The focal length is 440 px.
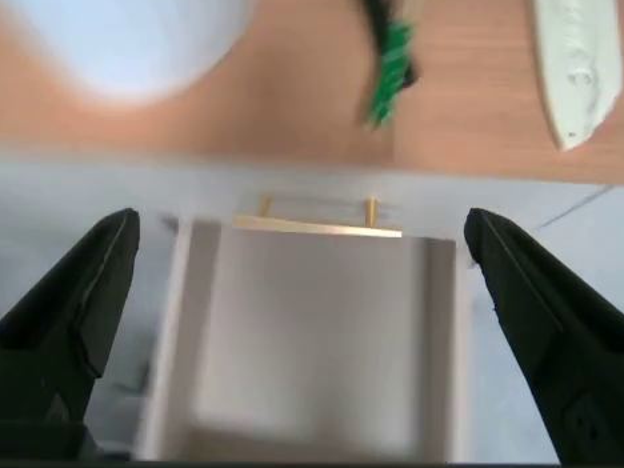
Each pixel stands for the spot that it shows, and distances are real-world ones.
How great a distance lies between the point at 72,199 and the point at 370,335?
427 millimetres

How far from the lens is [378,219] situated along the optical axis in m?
0.388

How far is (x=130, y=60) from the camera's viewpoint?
0.245 m

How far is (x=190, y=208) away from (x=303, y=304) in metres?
0.292

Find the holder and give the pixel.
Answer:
[127,40]

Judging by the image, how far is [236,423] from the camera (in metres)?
0.618

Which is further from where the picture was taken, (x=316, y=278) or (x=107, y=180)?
(x=316, y=278)

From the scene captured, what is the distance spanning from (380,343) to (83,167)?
46.1 cm

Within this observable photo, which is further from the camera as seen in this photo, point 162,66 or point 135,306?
point 135,306

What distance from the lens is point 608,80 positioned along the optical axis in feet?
0.812

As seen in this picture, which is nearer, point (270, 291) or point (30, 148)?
point (30, 148)

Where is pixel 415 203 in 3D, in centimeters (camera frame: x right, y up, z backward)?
(7.8, 2.4, -34.0)

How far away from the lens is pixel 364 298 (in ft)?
2.110

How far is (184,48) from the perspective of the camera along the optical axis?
0.840ft

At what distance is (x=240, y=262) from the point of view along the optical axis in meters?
0.666

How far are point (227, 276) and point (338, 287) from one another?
0.169 m

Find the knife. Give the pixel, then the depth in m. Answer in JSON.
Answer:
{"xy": [580, 59], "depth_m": 0.251}

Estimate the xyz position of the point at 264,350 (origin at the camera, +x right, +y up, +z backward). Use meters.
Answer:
(-0.070, -0.170, -0.637)

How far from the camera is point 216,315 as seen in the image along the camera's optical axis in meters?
0.652
